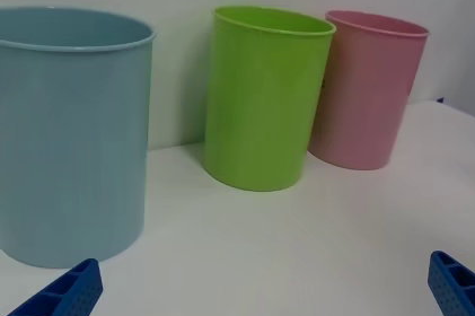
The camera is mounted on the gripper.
1. Please say whether the lime green bin located at (265, 81) is too wide for gripper fingers that open to 7 centimeters. (Y/N)
Y
2. Is the pink bin located at (369, 77) farther from the camera than the light blue bin located at (73, 110)? Answer farther if so, closer if not.
farther
3. To end up at the light blue bin located at (73, 110), should the lime green bin located at (265, 81) be nudged left or right?
left
4. To get the pink bin located at (369, 77) over to the light blue bin located at (73, 110), would it have to go right or left in the image?
left
